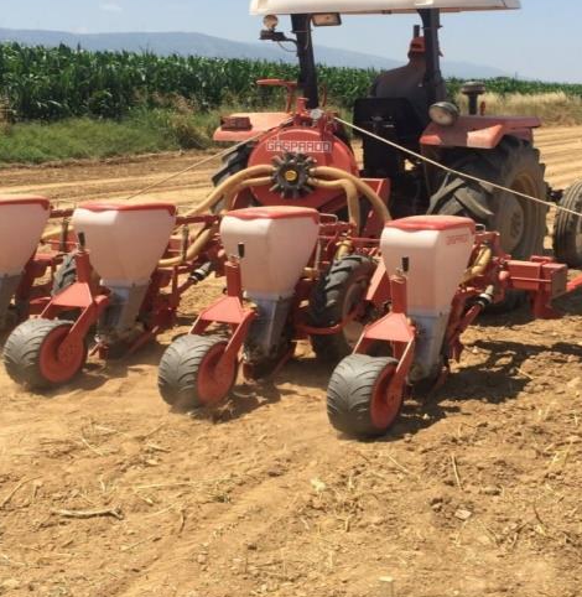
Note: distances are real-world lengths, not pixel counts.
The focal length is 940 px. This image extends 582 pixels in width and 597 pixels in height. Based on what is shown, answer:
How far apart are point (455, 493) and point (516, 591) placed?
0.63 metres

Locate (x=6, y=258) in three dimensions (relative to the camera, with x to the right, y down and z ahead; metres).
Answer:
(-1.60, -0.23, 5.36)

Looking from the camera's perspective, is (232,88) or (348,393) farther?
(232,88)

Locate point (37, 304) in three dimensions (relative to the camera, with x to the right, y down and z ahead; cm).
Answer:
(-140, 3, 527)

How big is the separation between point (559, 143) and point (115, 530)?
20.2 m

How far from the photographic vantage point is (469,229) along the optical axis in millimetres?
4499

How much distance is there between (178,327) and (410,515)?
9.36 ft

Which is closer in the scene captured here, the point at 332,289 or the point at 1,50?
the point at 332,289

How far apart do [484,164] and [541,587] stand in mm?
3395

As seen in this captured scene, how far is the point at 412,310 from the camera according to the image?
432 centimetres

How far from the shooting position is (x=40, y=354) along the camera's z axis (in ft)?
15.0

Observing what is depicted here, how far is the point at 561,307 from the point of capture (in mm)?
6349

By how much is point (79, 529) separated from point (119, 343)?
6.23 feet

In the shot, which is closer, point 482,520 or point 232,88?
point 482,520

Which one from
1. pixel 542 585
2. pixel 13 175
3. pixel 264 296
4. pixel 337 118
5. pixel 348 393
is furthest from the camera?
pixel 13 175

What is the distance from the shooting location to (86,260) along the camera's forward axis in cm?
501

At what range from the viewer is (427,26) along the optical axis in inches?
231

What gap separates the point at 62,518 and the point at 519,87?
36.5 metres

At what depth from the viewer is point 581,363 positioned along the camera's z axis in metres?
5.04

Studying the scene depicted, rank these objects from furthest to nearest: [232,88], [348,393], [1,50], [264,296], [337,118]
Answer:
[232,88] → [1,50] → [337,118] → [264,296] → [348,393]

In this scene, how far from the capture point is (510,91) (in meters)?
35.5

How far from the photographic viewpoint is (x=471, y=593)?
9.51 feet

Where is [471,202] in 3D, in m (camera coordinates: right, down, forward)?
(1.08, -0.58, 5.55)
